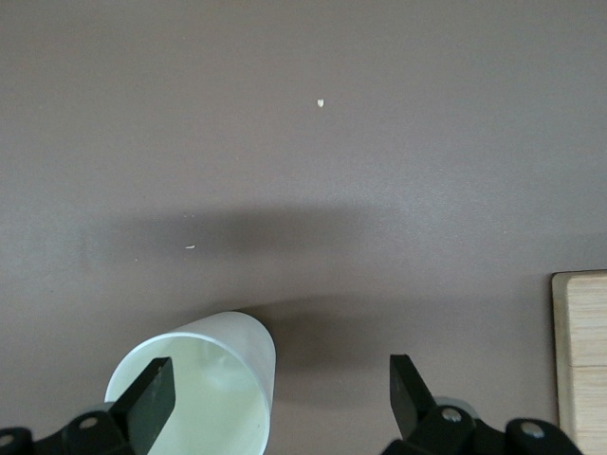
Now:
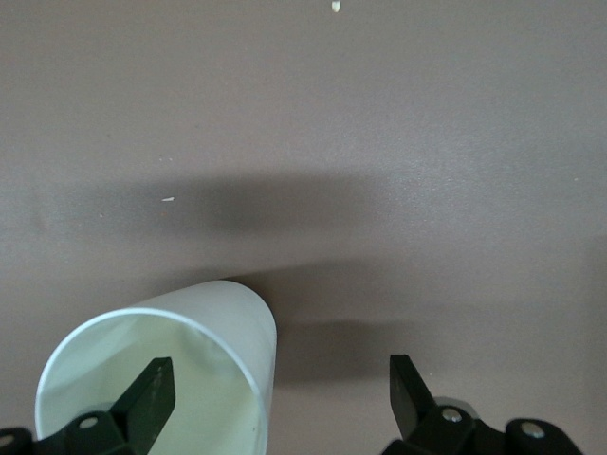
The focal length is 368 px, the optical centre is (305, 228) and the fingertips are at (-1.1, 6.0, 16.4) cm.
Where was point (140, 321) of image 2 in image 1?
[171, 345]
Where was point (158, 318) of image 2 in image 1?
[183, 341]
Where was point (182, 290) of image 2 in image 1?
[201, 320]
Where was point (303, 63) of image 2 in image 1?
[297, 142]
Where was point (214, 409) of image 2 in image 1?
[227, 413]
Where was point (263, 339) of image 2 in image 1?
[264, 352]
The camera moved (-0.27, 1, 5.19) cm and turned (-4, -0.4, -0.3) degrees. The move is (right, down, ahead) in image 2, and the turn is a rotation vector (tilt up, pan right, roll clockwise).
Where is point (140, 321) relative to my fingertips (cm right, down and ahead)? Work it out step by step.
Same point in image 1: (171, 345)
Lens distortion: small
Corrected for the turn = (171, 345) rotated by (4, 0.4, 0.3) degrees = (176, 316)
Parallax in x = 176 - 140 = 36 px
Pixels from centre = 176 - 305 = -129 px
Depth = (focal length * move right - pixels from centre * move ahead) / parallax = (368 * (-0.27) - (-129) * 5.19) / 36 = (-99.36 - (-669.51)) / 36 = 570.15 / 36 = 15.8 cm
Right of the camera = (x - centre x) * depth / focal length = (140 - 305) * 15.8 / 368 = -7.1 cm
Down from the camera = (y - centre y) * depth / focal length = (321 - 228) * 15.8 / 368 = 4.0 cm
Offset = (right, down, depth) - fingertips = (-7.1, 4.0, 15.8) - (-1.1, 6.0, 16.4) = (-6.0, -2.0, -0.6) cm
Between the fingers? no
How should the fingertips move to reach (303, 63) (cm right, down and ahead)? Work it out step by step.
Same point in image 1: (297, 142)
Lens distortion: small
Corrected for the turn = (297, 142) rotated by (4, 0.4, 0.3) degrees = (300, 114)
Parallax in y = 114 - 63 = 51 px
Pixels from centre = 114 - 228 = -114 px
Depth = (focal length * move down - pixels from centre * move ahead) / parallax = (368 * 1 - (-114) * 5.19) / 51 = (368 - (-591.66)) / 51 = 959.66 / 51 = 18.8 cm
Right of the camera = (x - centre x) * depth / focal length = (303 - 305) * 18.8 / 368 = -0.1 cm
Down from the camera = (y - centre y) * depth / focal length = (63 - 228) * 18.8 / 368 = -8.4 cm
Offset = (right, down, depth) - fingertips = (-0.1, -8.4, 18.8) - (-1.1, 6.0, 16.4) = (1.0, -14.4, 2.4) cm
Between the fingers? no
